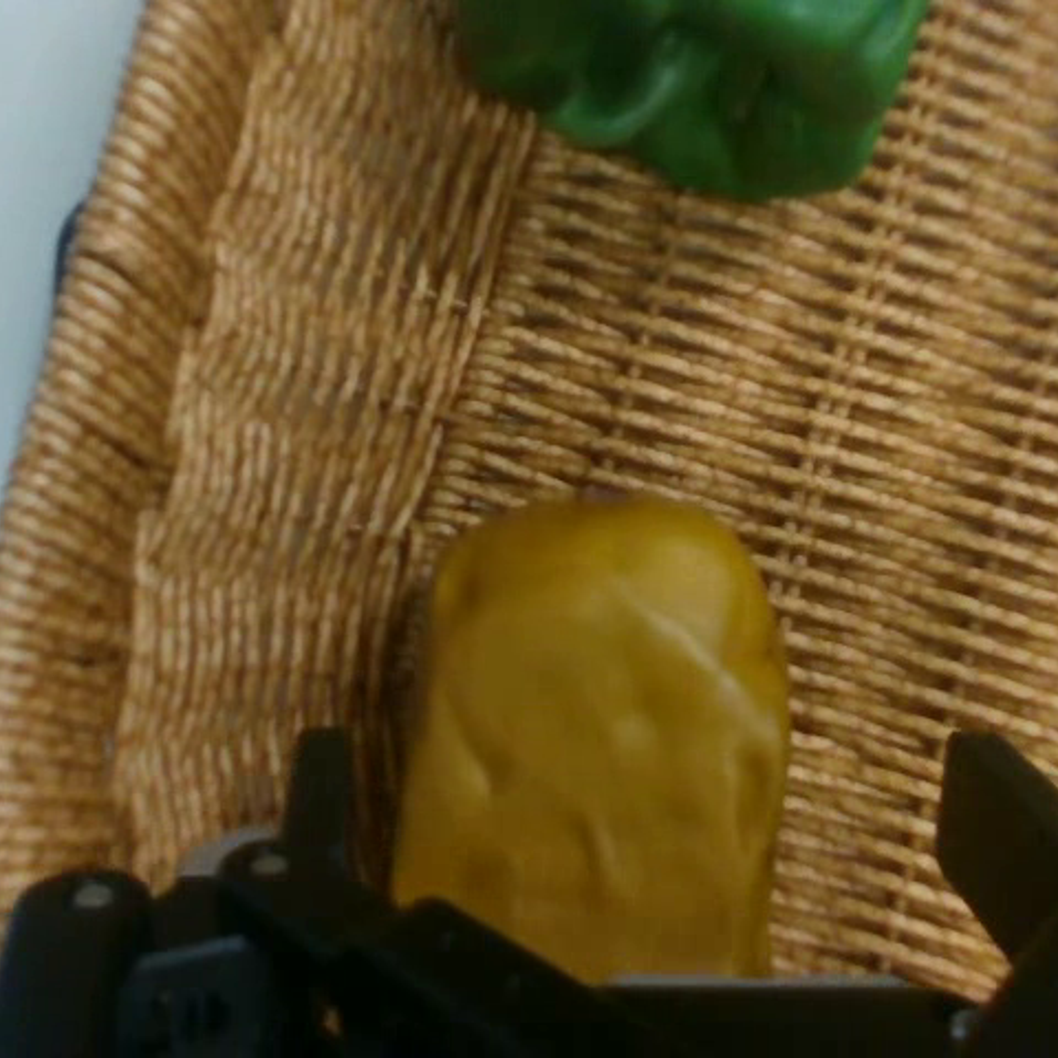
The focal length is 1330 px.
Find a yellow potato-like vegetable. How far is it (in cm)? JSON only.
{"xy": [594, 805], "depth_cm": 17.5}
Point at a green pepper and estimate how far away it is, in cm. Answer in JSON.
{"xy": [754, 100], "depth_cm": 19.2}
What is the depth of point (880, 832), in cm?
21.8
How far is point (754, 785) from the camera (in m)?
0.17
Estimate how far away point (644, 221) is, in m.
0.23
